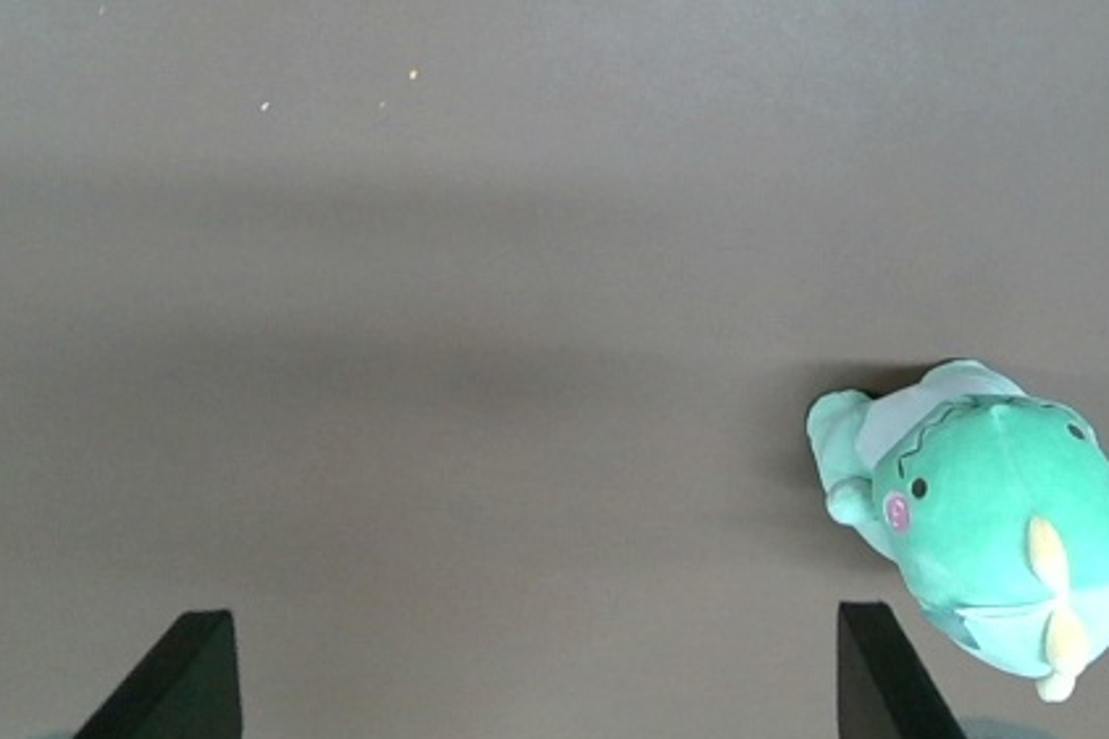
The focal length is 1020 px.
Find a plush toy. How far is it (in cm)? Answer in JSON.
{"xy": [981, 485], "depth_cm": 39.5}
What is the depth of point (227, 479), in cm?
58.0
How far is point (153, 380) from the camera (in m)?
0.571
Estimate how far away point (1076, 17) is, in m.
0.526
